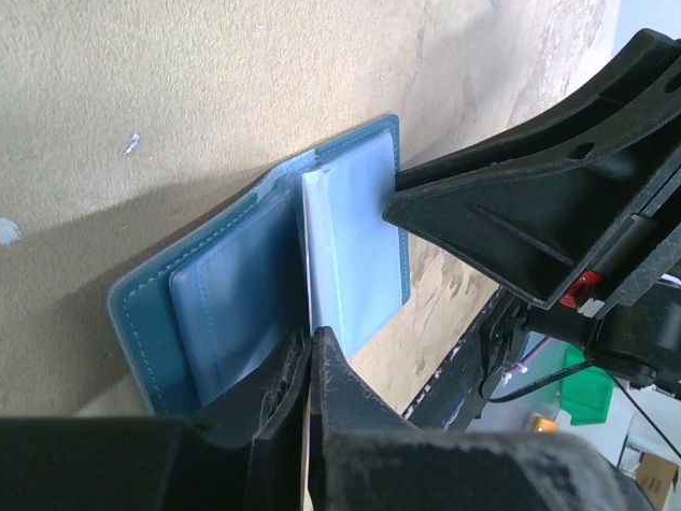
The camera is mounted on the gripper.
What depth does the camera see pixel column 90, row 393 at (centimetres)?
13.1

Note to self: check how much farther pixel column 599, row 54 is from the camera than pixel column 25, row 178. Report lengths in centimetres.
39.5

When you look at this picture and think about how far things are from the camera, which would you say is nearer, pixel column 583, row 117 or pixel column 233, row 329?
pixel column 233, row 329

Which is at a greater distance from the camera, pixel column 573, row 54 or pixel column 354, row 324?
pixel column 573, row 54

